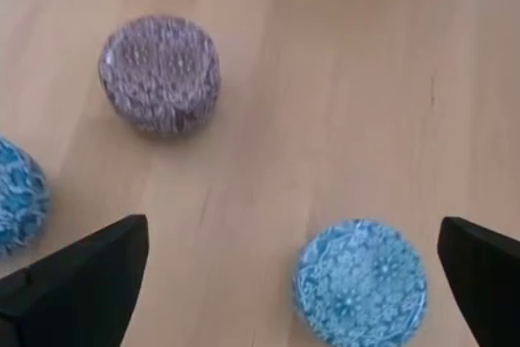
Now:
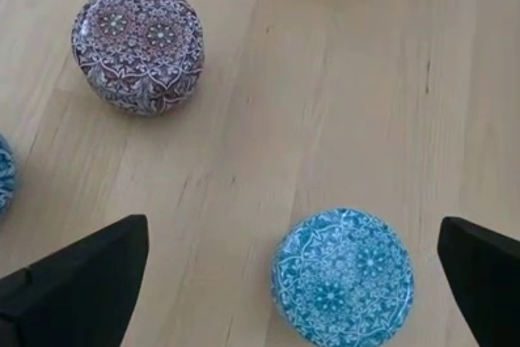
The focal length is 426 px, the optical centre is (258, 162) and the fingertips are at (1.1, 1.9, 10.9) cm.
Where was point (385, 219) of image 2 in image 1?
[398, 227]
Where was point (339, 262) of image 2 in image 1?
[356, 270]
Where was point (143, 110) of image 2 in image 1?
[166, 133]
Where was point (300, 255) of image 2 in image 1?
[318, 264]
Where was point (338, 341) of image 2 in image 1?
[357, 344]
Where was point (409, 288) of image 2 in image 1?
[423, 293]
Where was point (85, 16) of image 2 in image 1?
[111, 48]
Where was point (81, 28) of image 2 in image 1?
[107, 59]
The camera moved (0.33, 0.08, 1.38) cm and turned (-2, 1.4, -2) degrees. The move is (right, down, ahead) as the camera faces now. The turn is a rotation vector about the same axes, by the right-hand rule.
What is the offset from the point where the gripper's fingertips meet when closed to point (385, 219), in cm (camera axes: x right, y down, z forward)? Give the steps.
Same point in image 1: (398, 227)
Lens distortion: small
Without the rotation = (398, 227) rotated by (2, -1.4, 2) degrees = (384, 216)
Disparity in y = 216 − 219 = -3 px, too small to triangulate
Depth ≈ 23.4 cm
Right of the camera = (x − centre x) × depth / focal length = (385 − 258) × 23.4 / 426 = 7.0 cm
Down from the camera = (y − centre y) × depth / focal length = (219 − 162) × 23.4 / 426 = 3.1 cm
From the fingertips = (right, down, depth) − fingertips = (7.0, 3.1, 23.4) − (1.1, 1.9, 10.9) = (5.9, 1.2, 12.5) cm
Between the fingers? no
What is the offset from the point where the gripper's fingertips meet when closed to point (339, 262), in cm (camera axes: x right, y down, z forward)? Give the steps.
Same point in image 1: (356, 270)
Lens distortion: small
Without the rotation = (356, 270) rotated by (2, -1.4, 2) degrees = (341, 257)
Disparity in y = 257 − 262 = -5 px, too small to triangulate
Depth ≈ 18.3 cm
Right of the camera = (x − centre x) × depth / focal length = (339 − 258) × 18.3 / 426 = 3.5 cm
Down from the camera = (y − centre y) × depth / focal length = (262 − 162) × 18.3 / 426 = 4.3 cm
From the fingertips = (right, down, depth) − fingertips = (3.5, 4.3, 18.3) − (1.1, 1.9, 10.9) = (2.4, 2.4, 7.4) cm
Between the fingers? no
